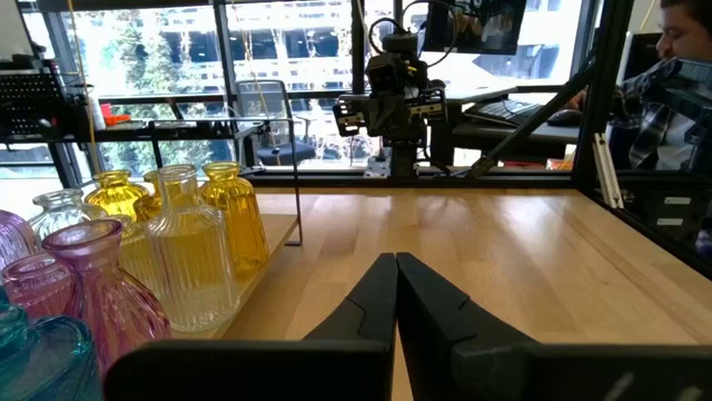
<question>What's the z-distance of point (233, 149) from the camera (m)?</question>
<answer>2.154m</answer>
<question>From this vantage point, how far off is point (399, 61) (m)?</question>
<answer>0.551m</answer>
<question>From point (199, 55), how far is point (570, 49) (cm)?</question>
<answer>278.2cm</answer>
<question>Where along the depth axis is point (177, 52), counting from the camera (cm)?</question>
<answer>261.9cm</answer>
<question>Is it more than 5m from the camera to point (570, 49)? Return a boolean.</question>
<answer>false</answer>
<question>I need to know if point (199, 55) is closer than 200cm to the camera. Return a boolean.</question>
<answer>false</answer>
